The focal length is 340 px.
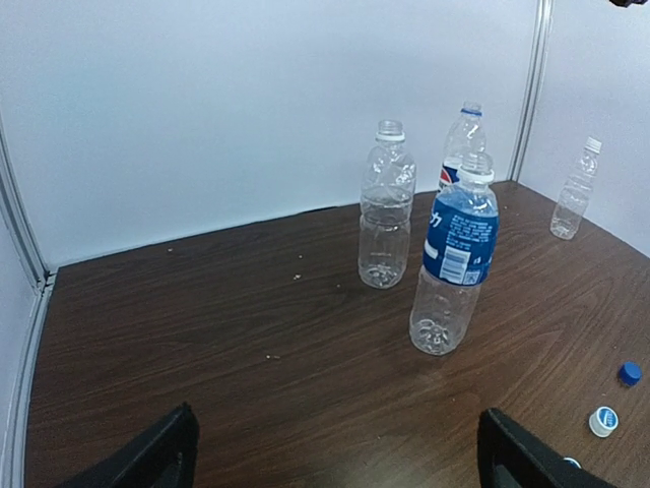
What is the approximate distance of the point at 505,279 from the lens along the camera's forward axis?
472 millimetres

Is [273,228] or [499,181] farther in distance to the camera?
[499,181]

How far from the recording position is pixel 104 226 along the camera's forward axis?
0.479 m

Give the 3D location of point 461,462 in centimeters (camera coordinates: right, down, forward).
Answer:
(10.9, 17.7, 24.2)

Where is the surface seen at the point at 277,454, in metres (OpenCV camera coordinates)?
(-0.046, 0.165, 0.247)

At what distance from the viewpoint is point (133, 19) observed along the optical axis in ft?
1.145

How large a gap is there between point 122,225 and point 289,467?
46.4cm

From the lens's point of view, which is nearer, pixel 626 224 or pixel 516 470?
pixel 516 470

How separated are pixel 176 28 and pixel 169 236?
342 millimetres

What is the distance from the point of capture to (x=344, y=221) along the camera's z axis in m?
0.601

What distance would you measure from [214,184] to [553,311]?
1.847 ft

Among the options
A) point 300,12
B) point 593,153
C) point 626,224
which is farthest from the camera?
point 626,224

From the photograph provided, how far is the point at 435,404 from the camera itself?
0.967ft

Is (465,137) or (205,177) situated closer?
(465,137)

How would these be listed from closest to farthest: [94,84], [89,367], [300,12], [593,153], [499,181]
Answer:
[89,367], [94,84], [300,12], [593,153], [499,181]

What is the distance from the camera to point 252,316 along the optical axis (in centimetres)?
38.7

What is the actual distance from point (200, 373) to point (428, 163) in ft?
2.132

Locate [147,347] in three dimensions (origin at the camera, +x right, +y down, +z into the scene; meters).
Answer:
(-0.205, 0.102, 0.330)

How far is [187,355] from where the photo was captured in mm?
327

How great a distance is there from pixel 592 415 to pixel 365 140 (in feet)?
1.914

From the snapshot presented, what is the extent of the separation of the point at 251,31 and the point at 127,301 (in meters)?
0.433

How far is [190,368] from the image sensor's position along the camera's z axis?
314 millimetres

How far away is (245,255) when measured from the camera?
49.3cm
